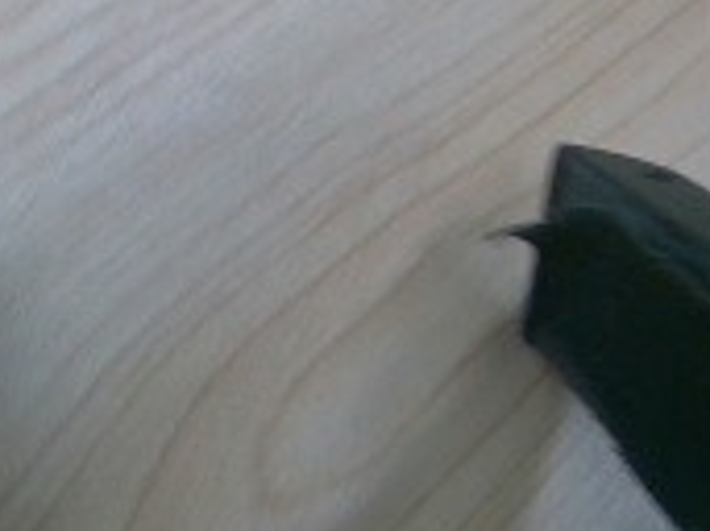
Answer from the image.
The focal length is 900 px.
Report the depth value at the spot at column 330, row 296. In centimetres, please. It's about 10.8 centimetres away.
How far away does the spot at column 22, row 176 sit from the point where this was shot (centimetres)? It's 10.4 centimetres away.
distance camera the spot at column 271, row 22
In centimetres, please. I'd estimate 11.9 centimetres.
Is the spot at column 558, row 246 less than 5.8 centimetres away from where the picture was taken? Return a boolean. false
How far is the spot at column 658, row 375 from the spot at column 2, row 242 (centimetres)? Around 6.9 centimetres, point to point.
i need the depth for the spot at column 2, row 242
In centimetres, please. The camera is 10.1 centimetres from the spot at column 2, row 242.
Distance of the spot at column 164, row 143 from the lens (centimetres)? Estimated at 11.0 centimetres.
